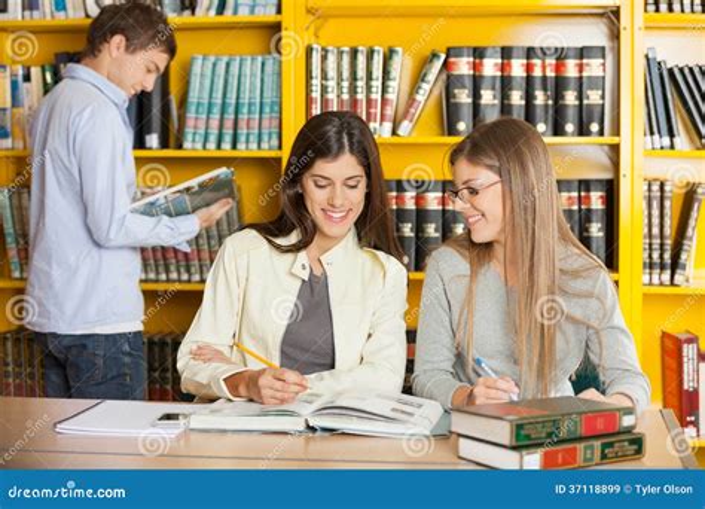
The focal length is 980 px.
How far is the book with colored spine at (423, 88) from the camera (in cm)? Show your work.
Endpoints: (440, 51), (400, 136)
True size ≈ 30.7 cm
Apparent size = √((440 − 400)² + (136 − 51)²) = 94 px
Depth = focal length × true size / apparent size = 980 × 30.7 / 94 = 320.1 cm
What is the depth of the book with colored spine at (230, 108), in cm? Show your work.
Endpoints: (233, 56), (226, 149)
True size ≈ 30.4 cm
Apparent size = √((233 − 226)² + (149 − 56)²) = 93 px
Depth = focal length × true size / apparent size = 980 × 30.4 / 93 = 320.3 cm
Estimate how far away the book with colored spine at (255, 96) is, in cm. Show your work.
Endpoints: (256, 55), (252, 149)
True size ≈ 30.5 cm
Apparent size = √((256 − 252)² + (149 − 55)²) = 94 px
Depth = focal length × true size / apparent size = 980 × 30.5 / 94 = 318.0 cm
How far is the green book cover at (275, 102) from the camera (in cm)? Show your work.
Endpoints: (276, 55), (274, 149)
True size ≈ 30.4 cm
Apparent size = √((276 − 274)² + (149 − 55)²) = 94 px
Depth = focal length × true size / apparent size = 980 × 30.4 / 94 = 316.9 cm
